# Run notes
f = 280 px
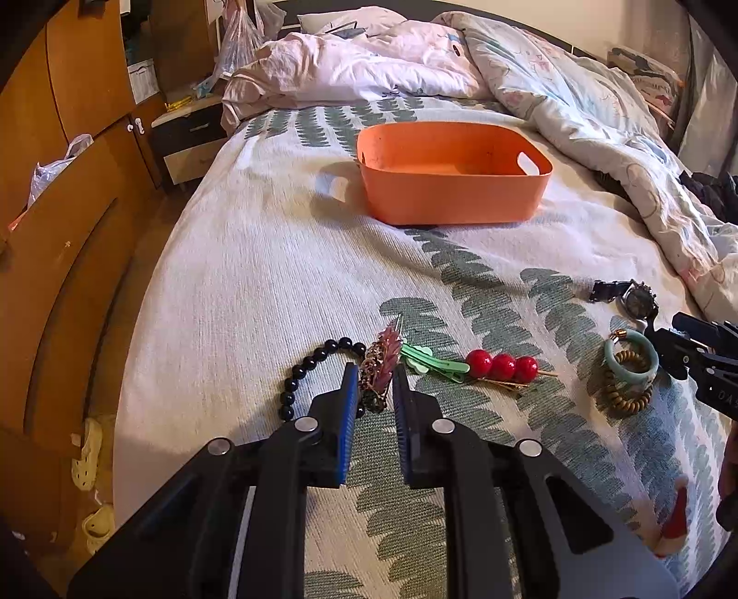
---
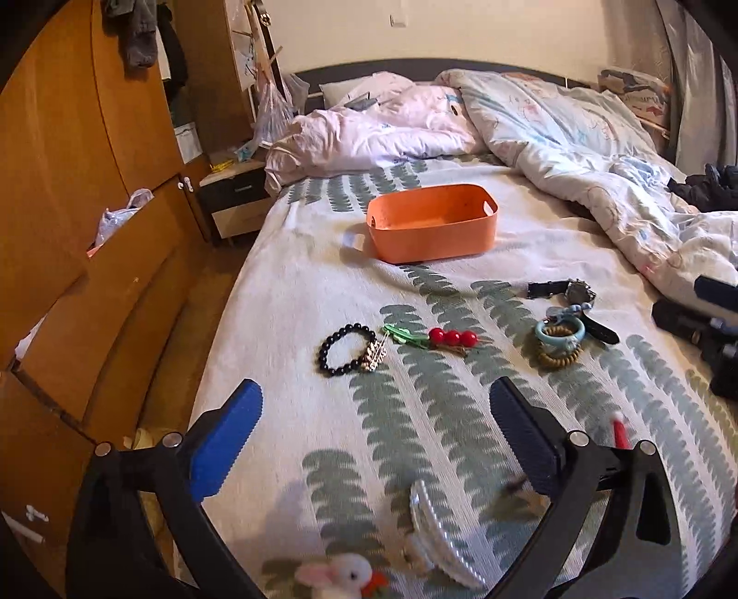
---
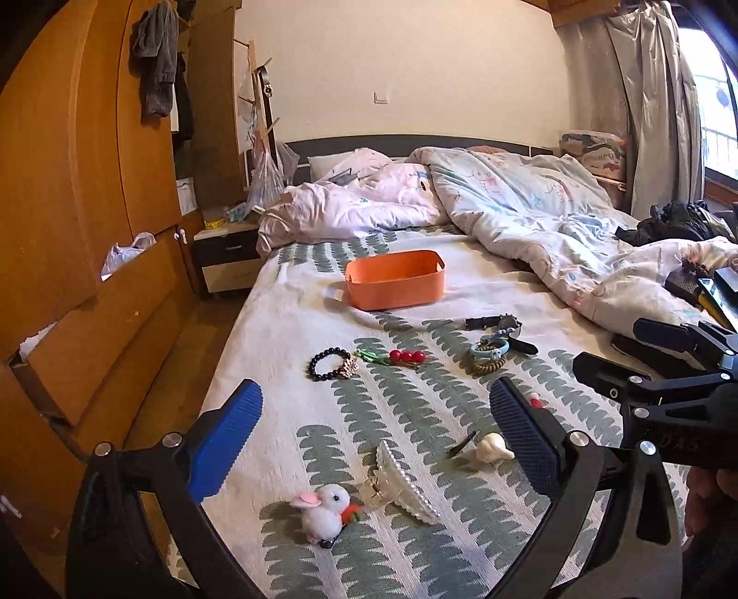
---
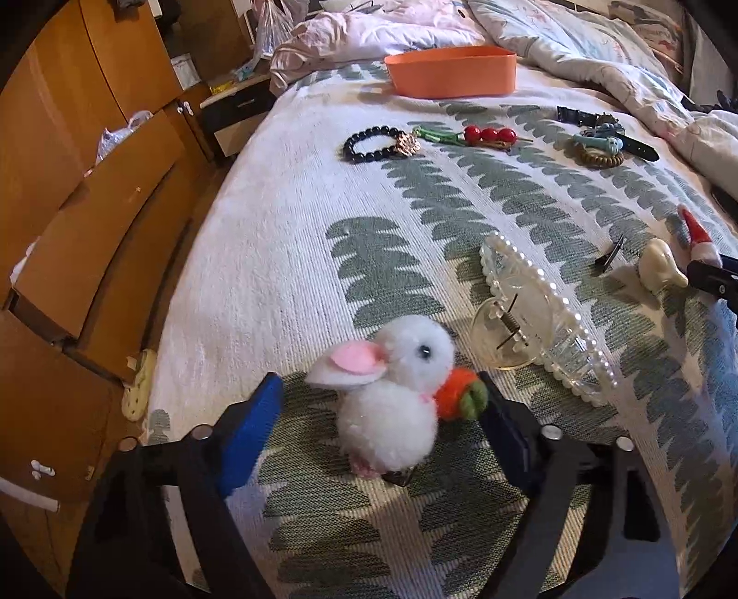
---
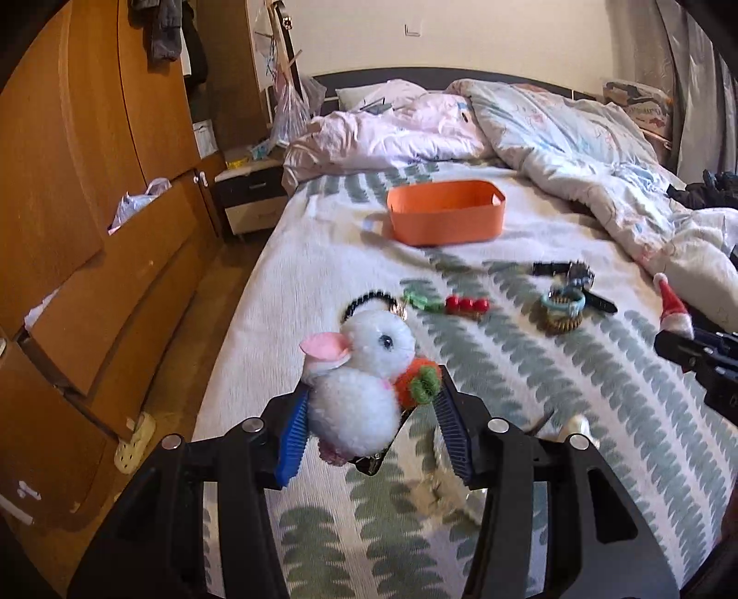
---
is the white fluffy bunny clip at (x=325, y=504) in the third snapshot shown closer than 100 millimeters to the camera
No
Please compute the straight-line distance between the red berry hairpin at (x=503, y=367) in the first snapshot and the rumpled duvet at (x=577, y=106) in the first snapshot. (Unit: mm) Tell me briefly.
About 1110 millimeters, straight-line.
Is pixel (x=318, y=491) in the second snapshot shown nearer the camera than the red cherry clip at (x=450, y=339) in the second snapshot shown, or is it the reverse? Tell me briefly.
The closer one is pixel (x=318, y=491) in the second snapshot shown.
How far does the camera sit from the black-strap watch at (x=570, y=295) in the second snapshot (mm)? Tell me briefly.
Somewhere near 311 millimeters.
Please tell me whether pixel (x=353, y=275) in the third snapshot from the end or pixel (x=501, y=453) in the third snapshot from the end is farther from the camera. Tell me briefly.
My answer is pixel (x=353, y=275) in the third snapshot from the end.
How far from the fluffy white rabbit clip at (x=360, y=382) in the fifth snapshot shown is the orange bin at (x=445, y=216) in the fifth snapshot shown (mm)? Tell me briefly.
approx 371 millimeters
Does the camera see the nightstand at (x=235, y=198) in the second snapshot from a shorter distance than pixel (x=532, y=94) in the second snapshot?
No
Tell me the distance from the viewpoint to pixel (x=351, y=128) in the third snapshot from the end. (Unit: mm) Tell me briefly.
The camera is 1544 millimeters from pixel (x=351, y=128) in the third snapshot from the end.
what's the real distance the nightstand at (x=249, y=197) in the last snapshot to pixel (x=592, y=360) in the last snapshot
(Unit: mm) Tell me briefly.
Around 1549 millimeters, point to point.
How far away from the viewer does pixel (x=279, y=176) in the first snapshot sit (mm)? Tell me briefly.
Somewhere near 319 millimeters.
